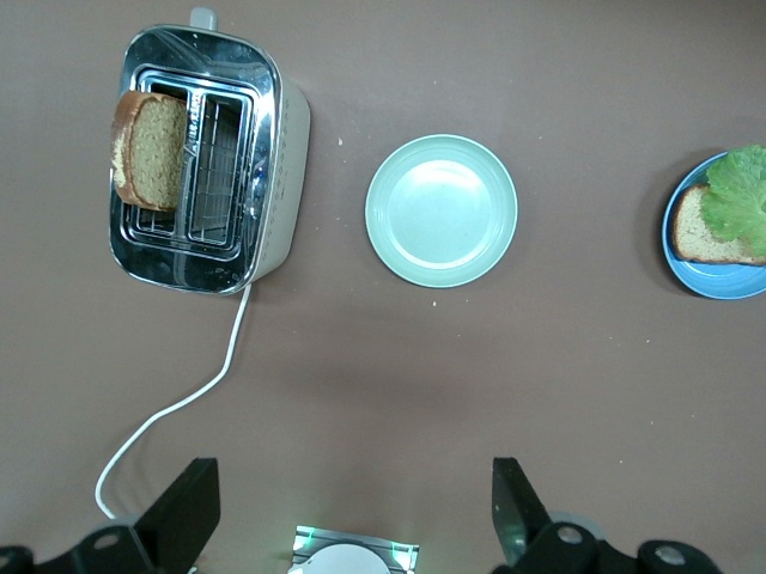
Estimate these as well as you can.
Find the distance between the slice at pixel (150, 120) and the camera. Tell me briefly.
16.1 in.
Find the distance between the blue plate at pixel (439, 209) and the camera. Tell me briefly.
24.3 in.
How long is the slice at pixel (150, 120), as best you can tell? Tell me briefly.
4.0 in.
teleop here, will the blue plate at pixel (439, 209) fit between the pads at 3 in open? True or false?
false
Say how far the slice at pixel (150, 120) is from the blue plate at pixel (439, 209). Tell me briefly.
Around 13.9 in.
